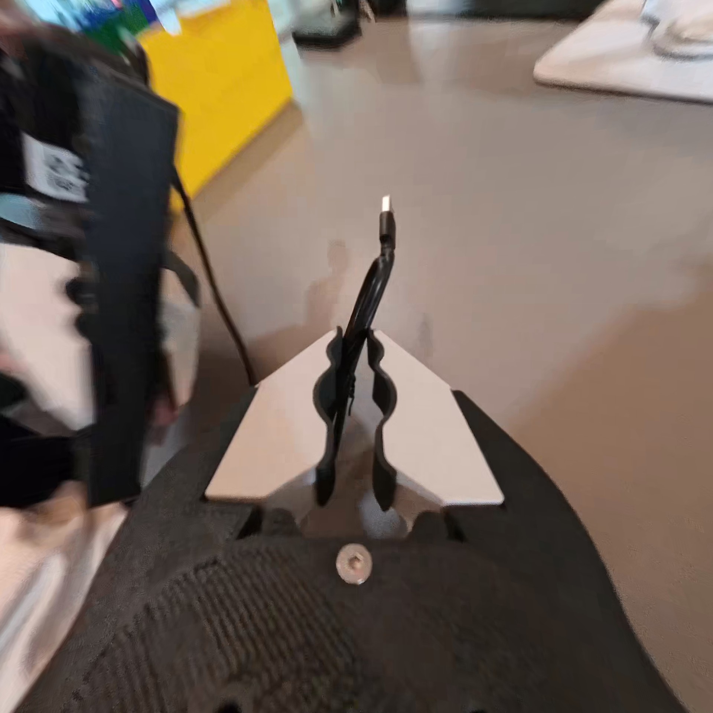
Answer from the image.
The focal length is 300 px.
true distance the surface at column 640, row 598 to the surface at column 179, row 298 (centimeters) = 23.7
distance camera to the surface at column 260, row 515 (centimeters) = 6.2
lens-to-surface at column 640, row 598 distance (centimeters) = 11.4
camera depth of the surface at column 313, row 197 (centimeters) = 31.0
